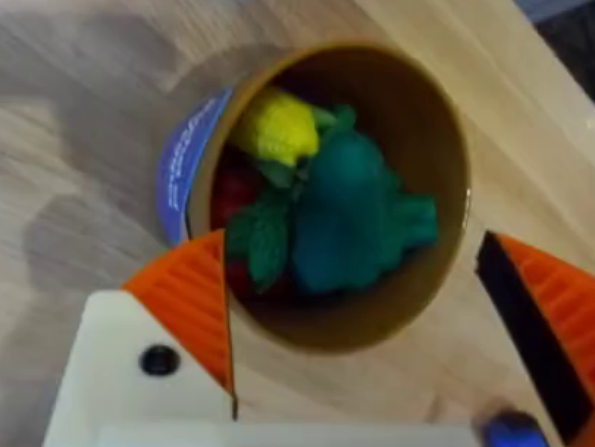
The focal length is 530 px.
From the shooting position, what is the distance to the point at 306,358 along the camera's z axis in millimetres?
359

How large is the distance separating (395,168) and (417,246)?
0.152 feet

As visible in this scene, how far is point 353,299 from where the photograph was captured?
0.29m

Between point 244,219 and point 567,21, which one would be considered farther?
point 567,21

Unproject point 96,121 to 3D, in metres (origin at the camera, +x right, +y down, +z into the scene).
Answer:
(-0.102, -0.052, 0.263)

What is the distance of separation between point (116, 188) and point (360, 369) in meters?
0.22

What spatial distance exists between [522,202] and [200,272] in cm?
36.3

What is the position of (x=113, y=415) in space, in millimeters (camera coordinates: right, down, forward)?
(-34, 36, 96)

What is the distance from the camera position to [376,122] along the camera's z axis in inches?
11.36

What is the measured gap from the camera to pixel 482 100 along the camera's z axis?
406 millimetres

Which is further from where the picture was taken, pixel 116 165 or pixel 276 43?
pixel 276 43

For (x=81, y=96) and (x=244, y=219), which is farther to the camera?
(x=81, y=96)

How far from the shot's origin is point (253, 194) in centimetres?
23.8

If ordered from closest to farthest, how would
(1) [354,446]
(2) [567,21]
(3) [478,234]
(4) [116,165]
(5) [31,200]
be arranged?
(1) [354,446], (5) [31,200], (4) [116,165], (3) [478,234], (2) [567,21]

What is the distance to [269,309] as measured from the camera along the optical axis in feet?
0.86

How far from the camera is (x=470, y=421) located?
0.46 meters

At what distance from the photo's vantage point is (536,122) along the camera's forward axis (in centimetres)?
44.1

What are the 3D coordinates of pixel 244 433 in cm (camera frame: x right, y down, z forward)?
(-0.9, 3.6, 9.0)

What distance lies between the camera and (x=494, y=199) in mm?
430

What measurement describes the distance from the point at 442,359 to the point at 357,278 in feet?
0.66

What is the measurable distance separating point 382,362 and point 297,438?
12.57 inches

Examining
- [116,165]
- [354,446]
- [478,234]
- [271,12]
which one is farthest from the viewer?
[478,234]
